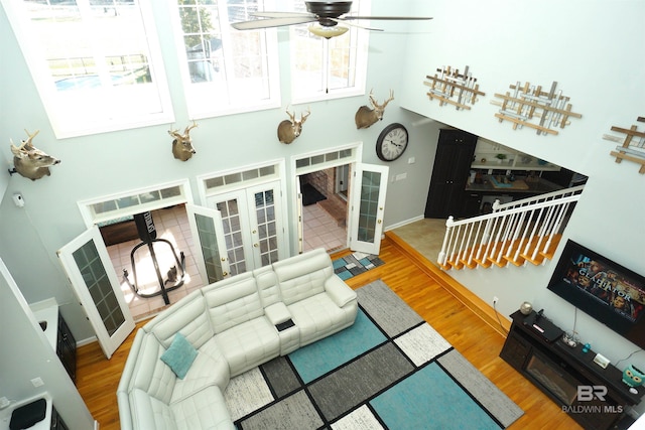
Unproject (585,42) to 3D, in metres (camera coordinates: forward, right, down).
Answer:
(3.74, 2.67, -1.75)

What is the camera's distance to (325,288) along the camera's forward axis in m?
5.69

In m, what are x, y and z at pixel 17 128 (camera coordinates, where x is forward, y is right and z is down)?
(3.97, -3.29, -0.94)

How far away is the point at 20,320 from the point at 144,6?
344 cm

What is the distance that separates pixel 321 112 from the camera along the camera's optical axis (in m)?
5.80

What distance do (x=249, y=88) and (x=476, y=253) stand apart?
449 cm

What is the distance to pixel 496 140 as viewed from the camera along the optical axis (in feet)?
16.3

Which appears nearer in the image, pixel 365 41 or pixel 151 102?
pixel 151 102

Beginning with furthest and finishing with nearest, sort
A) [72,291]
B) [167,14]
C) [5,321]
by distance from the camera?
1. [72,291]
2. [167,14]
3. [5,321]

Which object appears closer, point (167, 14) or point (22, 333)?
point (22, 333)

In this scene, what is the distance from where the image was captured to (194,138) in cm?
496

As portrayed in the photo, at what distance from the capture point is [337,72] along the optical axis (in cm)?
595

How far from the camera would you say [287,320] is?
5.13m

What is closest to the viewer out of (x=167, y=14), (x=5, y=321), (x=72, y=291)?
(x=5, y=321)

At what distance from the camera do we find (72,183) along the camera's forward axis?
4480mm

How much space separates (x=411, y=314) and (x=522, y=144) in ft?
9.71

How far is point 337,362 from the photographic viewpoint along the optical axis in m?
5.05

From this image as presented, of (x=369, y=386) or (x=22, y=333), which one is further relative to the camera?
(x=369, y=386)

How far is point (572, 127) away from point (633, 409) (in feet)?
10.6

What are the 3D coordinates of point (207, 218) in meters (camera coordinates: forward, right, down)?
(5.26, -1.65, 0.04)

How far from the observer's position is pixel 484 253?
5953mm

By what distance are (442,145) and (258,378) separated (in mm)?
5423

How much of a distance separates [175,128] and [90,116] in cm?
98
